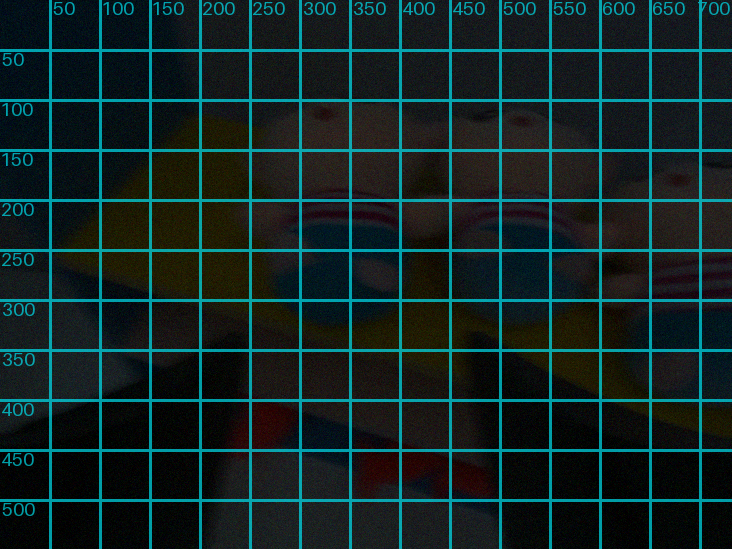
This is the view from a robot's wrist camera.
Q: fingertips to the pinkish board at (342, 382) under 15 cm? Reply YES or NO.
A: NO.
